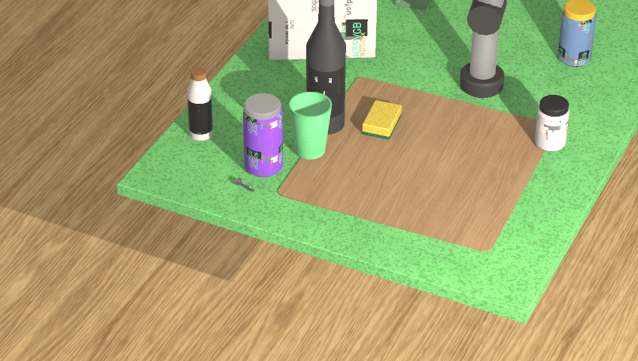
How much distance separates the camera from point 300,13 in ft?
12.386

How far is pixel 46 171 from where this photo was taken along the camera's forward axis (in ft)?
16.458

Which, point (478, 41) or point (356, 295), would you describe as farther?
point (356, 295)

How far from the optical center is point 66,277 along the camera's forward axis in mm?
4680

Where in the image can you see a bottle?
(199,105)

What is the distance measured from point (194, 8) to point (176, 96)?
456 mm

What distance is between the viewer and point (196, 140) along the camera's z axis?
362.8cm

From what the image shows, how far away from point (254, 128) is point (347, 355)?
1146mm

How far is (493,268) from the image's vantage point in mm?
3335

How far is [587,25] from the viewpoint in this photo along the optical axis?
12.344 ft

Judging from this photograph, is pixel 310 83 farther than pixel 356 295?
No

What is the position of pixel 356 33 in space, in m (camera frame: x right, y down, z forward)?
(0.078, -0.302, 3.812)

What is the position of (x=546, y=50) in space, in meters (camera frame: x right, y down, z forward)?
(0.475, -0.272, 3.877)

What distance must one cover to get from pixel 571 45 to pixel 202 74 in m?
0.782

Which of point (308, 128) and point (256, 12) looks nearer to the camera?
point (308, 128)

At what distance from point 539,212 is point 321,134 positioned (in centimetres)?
44.0

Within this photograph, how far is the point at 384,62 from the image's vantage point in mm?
3838

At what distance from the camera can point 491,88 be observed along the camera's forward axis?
3.727 meters
